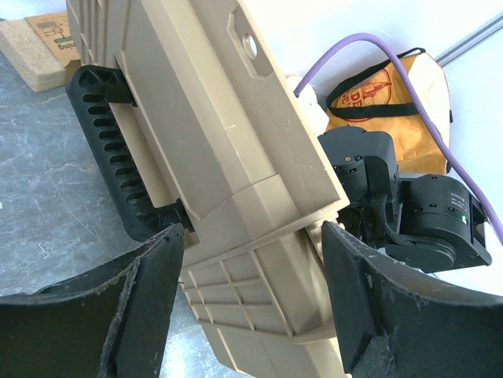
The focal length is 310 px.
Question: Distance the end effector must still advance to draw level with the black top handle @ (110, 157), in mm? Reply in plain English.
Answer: The gripper's remaining advance to be level with the black top handle @ (110, 157) is 74 mm.

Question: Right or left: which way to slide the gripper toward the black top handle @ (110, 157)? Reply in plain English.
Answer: Relative to the gripper, the black top handle @ (110, 157) is on the left.

